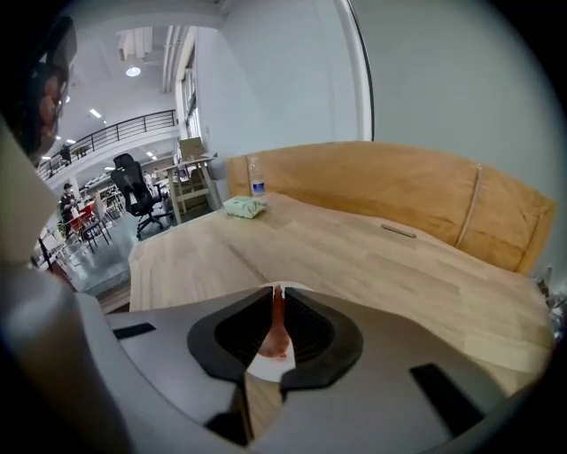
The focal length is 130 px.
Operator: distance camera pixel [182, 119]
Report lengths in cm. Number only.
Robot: 360.7
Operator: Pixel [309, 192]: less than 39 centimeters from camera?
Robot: No
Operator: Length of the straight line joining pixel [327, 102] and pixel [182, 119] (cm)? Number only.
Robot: 616.8
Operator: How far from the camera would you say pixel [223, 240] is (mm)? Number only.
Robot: 402
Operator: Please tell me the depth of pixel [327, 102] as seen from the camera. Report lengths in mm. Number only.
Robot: 447
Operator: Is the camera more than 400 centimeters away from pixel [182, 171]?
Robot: No
